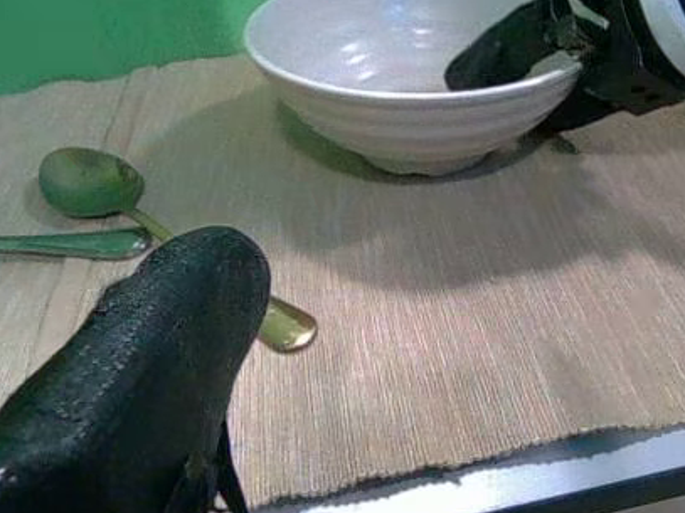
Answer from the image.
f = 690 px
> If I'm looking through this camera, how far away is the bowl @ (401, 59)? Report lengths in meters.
0.356 meters
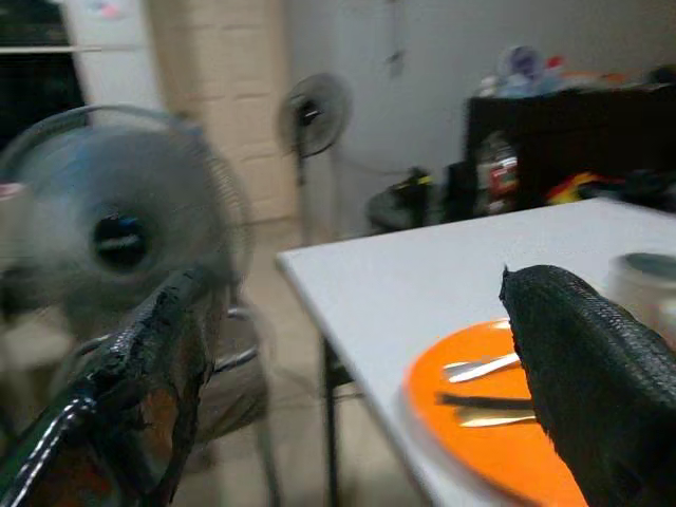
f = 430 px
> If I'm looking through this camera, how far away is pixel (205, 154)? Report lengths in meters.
0.803 meters
